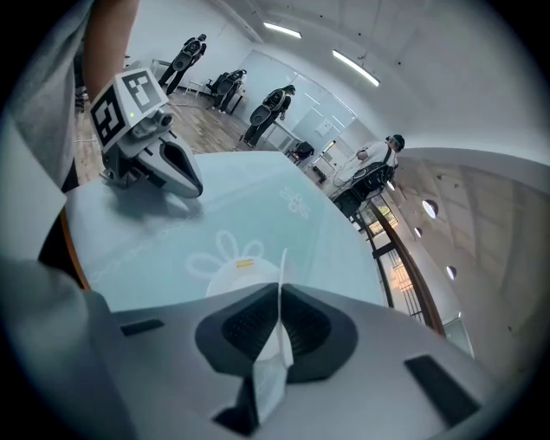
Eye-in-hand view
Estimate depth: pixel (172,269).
roughly 5.7 in

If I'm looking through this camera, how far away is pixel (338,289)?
roughly 13.3 in

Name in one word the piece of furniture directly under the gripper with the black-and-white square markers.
table

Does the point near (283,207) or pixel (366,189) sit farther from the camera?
pixel (366,189)

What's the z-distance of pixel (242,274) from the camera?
roughly 7.9 in

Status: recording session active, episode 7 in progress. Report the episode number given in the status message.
The episode in progress is number 7.

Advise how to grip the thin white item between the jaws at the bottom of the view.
gently, without crushing it

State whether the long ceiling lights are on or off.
switched on

